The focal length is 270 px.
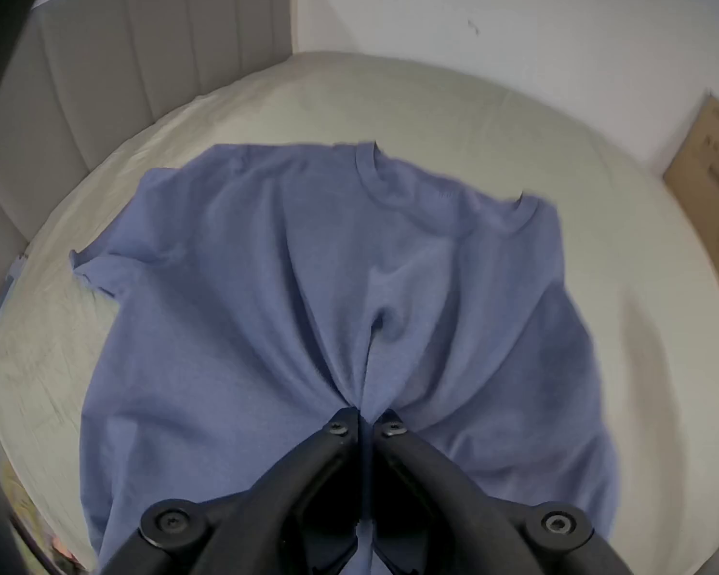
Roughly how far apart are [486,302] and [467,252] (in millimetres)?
46

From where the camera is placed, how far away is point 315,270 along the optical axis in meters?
0.182

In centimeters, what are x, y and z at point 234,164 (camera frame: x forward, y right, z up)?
(25.6, -13.4, 13.2)

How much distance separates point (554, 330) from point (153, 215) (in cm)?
35.4

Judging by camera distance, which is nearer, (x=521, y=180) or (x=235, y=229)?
(x=235, y=229)

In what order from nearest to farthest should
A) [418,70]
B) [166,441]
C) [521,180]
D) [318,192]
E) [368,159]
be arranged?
[166,441] → [318,192] → [368,159] → [521,180] → [418,70]

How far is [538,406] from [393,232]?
166 millimetres

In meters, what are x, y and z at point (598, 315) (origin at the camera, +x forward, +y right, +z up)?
(0.195, 0.228, -0.026)

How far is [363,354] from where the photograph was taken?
0.475 ft

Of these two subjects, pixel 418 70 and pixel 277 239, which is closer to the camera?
pixel 277 239

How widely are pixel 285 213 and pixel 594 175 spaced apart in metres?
0.554

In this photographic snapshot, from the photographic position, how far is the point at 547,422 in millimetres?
133

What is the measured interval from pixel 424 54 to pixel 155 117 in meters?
0.809

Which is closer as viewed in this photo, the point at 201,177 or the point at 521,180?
the point at 201,177

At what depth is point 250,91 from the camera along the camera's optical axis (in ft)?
1.406

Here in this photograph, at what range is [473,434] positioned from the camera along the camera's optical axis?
133 mm

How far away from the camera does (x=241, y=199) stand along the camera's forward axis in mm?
220

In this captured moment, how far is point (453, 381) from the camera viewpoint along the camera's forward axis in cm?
14.6

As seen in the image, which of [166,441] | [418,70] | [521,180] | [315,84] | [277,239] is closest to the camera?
[166,441]

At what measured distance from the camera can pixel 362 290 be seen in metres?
0.174

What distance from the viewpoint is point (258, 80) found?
0.486m

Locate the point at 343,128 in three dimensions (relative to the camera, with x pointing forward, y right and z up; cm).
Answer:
(32.4, -2.2, 21.1)

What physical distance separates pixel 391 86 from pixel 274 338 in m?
0.550
